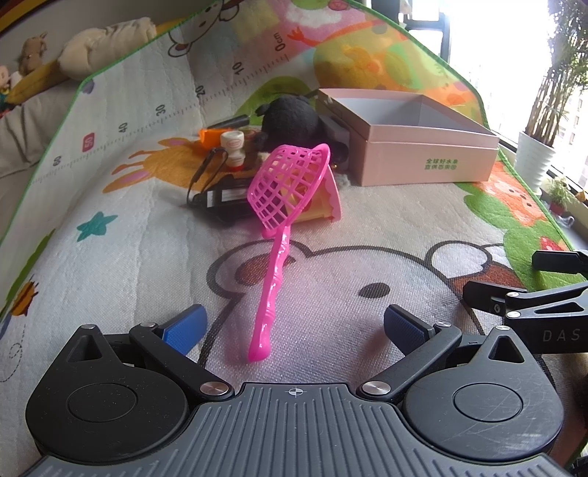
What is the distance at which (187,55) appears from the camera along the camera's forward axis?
20.31 inches

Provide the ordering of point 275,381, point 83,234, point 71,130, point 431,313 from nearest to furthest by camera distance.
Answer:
point 275,381 → point 431,313 → point 83,234 → point 71,130

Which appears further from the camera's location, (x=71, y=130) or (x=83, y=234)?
(x=71, y=130)

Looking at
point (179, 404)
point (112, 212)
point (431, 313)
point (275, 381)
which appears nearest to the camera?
point (179, 404)

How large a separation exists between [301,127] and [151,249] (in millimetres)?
200

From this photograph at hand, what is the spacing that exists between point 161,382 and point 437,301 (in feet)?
0.548

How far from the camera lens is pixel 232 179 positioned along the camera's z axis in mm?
277

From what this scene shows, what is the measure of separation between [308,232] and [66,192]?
530 millimetres

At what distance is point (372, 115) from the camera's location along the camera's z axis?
0.414 meters

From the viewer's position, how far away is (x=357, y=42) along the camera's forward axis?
1.380ft

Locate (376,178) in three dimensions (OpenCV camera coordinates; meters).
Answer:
(0.086, -0.066, 0.275)

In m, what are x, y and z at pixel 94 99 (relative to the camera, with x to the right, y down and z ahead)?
(-0.541, -0.386, 0.520)

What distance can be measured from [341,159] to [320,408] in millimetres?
252

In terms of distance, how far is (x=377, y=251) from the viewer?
0.202m

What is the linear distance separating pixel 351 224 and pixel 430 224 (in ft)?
0.249

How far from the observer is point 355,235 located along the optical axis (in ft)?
0.716

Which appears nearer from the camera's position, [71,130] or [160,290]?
[160,290]

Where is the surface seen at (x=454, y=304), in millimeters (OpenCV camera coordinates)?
(108, 42, 160)

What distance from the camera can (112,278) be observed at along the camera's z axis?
0.547 feet

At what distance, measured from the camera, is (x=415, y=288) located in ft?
0.569

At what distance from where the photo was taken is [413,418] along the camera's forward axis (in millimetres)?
48

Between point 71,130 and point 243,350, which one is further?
point 71,130

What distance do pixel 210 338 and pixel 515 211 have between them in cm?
35.0
